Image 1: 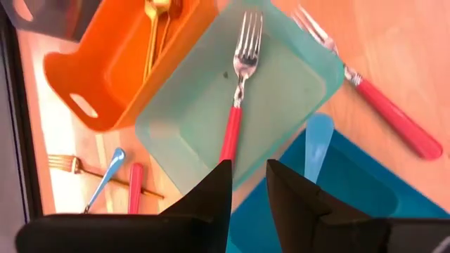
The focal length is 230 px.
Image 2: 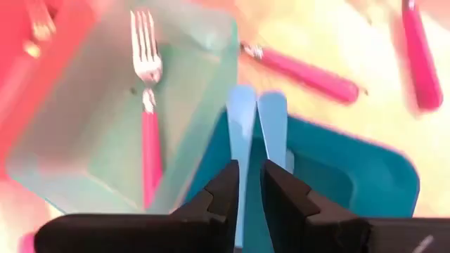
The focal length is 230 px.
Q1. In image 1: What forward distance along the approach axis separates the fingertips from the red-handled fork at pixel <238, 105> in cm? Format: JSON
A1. {"estimate_cm": 15.2}

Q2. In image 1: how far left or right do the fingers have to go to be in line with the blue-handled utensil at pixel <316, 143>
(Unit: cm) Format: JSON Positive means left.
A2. {"left_cm": -6.1}

